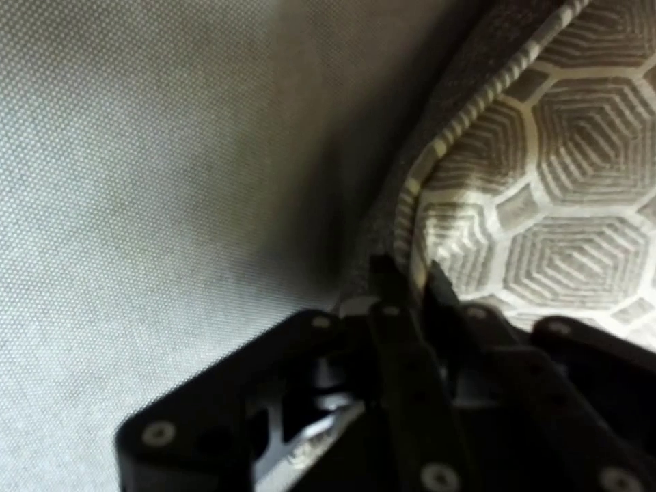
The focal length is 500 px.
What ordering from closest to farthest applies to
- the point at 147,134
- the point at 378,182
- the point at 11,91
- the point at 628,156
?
the point at 11,91
the point at 147,134
the point at 628,156
the point at 378,182

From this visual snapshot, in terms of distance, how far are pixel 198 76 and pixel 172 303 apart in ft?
0.257

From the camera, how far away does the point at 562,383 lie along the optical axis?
0.096 meters

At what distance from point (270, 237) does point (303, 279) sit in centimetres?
3.1

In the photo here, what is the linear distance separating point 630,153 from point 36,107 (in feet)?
0.628

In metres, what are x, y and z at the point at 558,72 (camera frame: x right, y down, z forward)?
(0.079, -0.059, 0.176)

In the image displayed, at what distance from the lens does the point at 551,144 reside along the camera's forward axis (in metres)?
0.178

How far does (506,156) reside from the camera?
17.4 centimetres

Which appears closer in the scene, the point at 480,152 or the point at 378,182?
the point at 480,152

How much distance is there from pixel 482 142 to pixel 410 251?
48 millimetres

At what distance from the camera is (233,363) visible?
0.338ft

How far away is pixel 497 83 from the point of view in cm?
16.2

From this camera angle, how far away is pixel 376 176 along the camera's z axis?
0.224m

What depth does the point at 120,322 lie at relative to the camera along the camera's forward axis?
0.546 ft

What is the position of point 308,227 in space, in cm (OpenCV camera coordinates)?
(-0.8, -0.8, 20.8)

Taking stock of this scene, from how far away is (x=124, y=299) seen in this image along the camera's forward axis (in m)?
0.164

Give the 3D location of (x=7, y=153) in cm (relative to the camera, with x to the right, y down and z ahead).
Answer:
(-8.4, -2.4, 12.7)

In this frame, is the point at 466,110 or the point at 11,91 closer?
the point at 11,91

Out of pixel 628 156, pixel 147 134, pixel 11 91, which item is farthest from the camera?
pixel 628 156

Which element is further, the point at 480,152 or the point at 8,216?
the point at 480,152

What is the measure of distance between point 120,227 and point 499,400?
11.8cm

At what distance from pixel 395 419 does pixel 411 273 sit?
0.072m

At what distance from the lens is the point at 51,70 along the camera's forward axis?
0.127 metres
